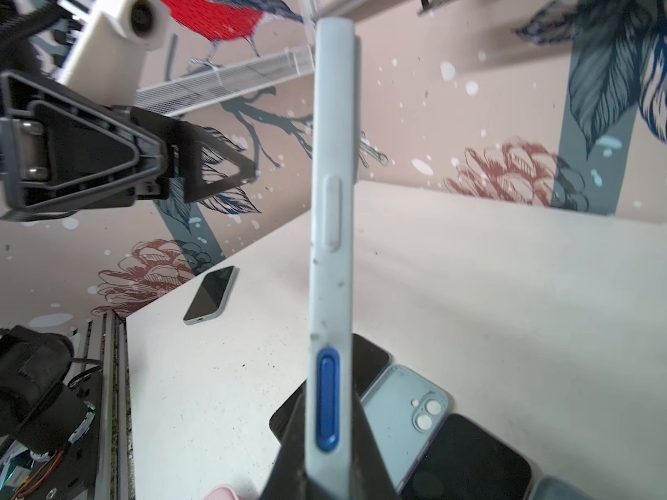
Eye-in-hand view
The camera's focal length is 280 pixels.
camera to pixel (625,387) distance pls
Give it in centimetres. The camera is 26.3cm from pixel (625,387).
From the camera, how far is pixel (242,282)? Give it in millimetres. Maybe 582mm.
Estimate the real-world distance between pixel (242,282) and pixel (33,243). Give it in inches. About 16.0in, straight-line.
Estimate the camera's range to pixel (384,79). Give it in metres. Pixel (384,79) sits about 0.679m away.
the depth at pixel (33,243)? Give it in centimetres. It's roughly 53.7cm from the lens.
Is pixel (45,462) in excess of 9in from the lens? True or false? True
